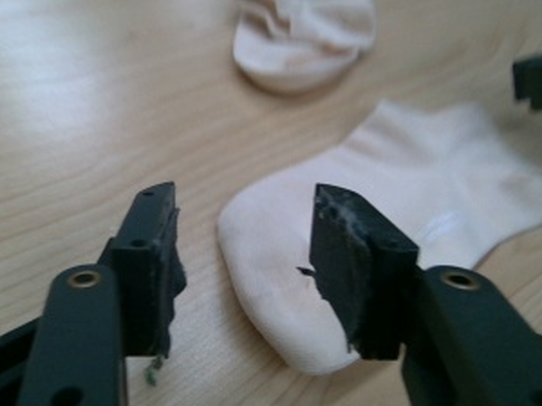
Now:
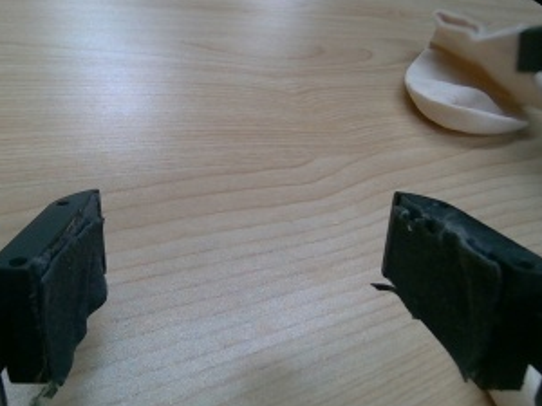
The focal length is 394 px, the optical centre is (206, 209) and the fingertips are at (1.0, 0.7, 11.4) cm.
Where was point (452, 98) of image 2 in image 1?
[283, 61]
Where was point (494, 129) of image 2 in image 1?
[328, 77]
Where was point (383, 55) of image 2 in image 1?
[203, 24]
